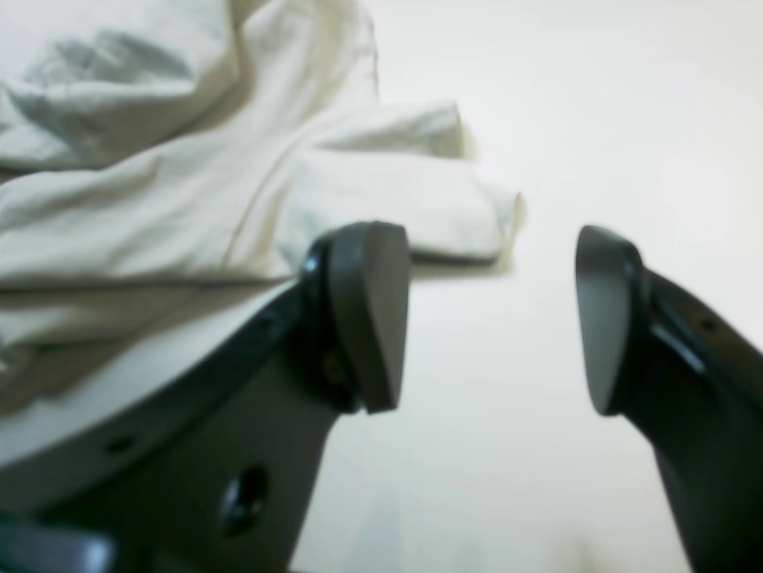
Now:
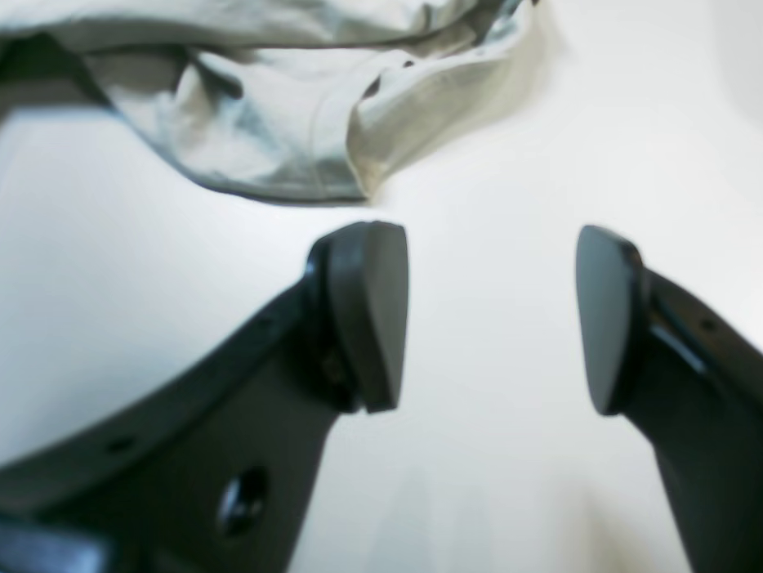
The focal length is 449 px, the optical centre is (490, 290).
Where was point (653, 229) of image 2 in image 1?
[744, 255]
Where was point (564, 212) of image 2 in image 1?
[660, 235]
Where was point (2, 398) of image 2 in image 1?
[162, 360]
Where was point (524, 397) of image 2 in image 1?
hidden
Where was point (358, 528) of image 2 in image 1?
[461, 505]
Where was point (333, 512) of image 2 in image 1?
[440, 489]
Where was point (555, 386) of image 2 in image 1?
hidden
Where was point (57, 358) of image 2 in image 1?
[209, 330]
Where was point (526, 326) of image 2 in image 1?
hidden
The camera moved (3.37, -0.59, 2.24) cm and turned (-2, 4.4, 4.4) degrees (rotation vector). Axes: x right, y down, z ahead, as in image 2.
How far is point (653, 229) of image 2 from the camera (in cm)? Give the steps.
Same point in image 1: (744, 255)
Lens distortion: small
Without the rotation = (744, 255) rotated by (2, -4.4, -4.4) degrees = (697, 223)
Disparity in x = 697 - 653 = 44 px
Pixels from centre = 697 - 490 = 207 px
Depth = (focal length * move right - pixels from centre * move ahead) / disparity = (449 * 3.37 - 207 * 2.24) / 44 = (1513.13 - 463.68) / 44 = 1049.45 / 44 = 23.9 cm
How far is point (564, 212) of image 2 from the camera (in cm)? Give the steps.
Same point in image 1: (660, 235)
Lens distortion: small
Without the rotation = (660, 235) rotated by (2, -4.4, -4.4) degrees = (617, 209)
Disparity in x = 617 - 564 = 53 px
Pixels from centre = 617 - 490 = 127 px
Depth = (focal length * move right - pixels from centre * move ahead) / disparity = (449 * 3.37 - 127 * 2.24) / 53 = (1513.13 - 284.48) / 53 = 1228.65 / 53 = 23.2 cm
